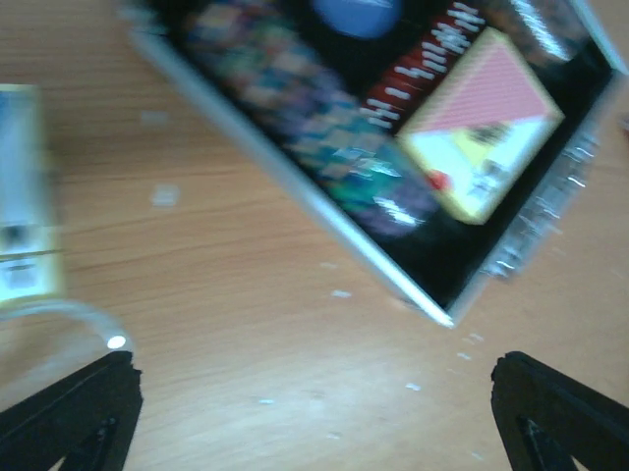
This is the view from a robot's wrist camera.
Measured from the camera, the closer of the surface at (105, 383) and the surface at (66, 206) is the surface at (105, 383).
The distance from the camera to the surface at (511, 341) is 26.3 centimetres.
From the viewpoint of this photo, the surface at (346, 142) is 17.2 centimetres away.
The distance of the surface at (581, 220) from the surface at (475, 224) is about 12.0 centimetres.
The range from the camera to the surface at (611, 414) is 6.1 centimetres.
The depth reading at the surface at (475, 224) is 21.8 centimetres.
